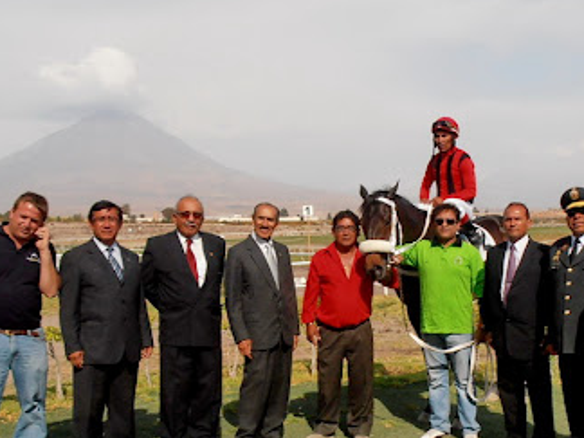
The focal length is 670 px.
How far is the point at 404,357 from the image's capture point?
1143 cm

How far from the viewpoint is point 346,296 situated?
627 cm

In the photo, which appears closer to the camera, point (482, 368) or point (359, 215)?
point (359, 215)

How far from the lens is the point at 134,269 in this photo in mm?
5825

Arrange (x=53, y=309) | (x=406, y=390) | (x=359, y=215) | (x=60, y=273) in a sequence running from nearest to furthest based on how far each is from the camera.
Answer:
(x=60, y=273) < (x=359, y=215) < (x=406, y=390) < (x=53, y=309)

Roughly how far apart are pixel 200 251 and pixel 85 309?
108 cm

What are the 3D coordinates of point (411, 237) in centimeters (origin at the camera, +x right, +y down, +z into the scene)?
(127, 19, 702)

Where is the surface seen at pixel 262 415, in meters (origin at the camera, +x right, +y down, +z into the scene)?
(-0.27, 1.81, 6.14)

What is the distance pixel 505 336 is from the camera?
5597 mm

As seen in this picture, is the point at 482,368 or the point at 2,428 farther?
the point at 482,368

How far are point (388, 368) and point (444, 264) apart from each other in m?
4.56

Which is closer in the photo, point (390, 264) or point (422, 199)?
point (390, 264)

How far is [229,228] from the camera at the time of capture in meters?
65.4

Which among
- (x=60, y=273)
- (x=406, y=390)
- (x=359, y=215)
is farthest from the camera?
(x=406, y=390)

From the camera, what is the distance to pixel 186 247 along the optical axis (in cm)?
607

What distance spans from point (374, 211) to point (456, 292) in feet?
4.18

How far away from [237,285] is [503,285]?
7.75ft

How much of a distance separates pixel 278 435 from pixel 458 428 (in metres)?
1.80

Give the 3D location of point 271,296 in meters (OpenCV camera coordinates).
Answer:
(-0.17, 0.70, 6.09)

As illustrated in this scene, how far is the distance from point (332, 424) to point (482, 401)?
238cm

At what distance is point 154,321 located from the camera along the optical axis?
1657cm

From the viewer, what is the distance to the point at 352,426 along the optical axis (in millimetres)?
6266

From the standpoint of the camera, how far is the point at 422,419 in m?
6.82
